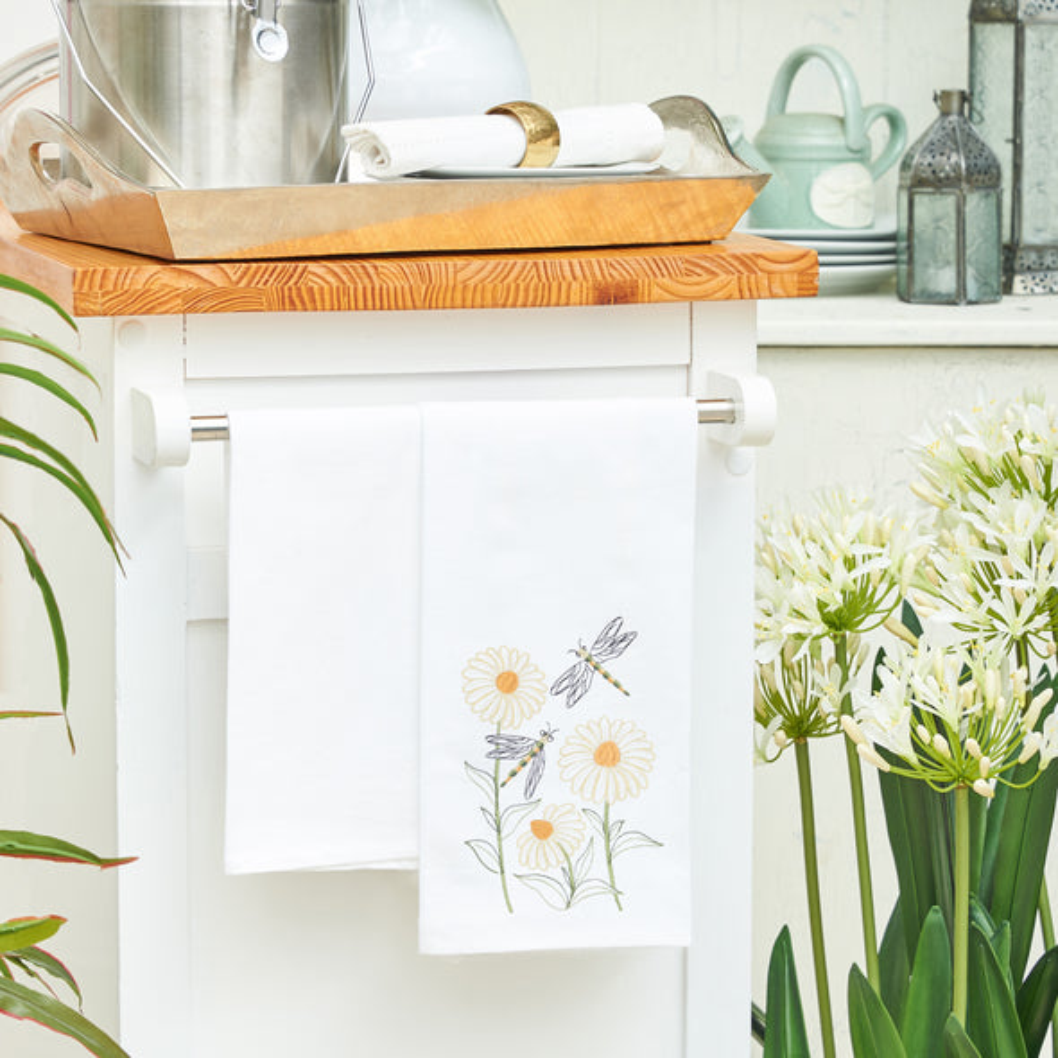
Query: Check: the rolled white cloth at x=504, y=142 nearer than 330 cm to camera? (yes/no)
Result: Yes
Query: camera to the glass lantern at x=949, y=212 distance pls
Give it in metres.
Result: 2.324 m
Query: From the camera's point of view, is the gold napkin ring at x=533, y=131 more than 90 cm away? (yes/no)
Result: Yes
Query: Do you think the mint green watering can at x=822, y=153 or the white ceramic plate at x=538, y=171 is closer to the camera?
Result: The white ceramic plate
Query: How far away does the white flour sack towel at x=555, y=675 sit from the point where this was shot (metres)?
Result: 1.562 m
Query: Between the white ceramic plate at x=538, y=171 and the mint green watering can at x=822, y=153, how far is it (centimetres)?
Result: 86.3 cm
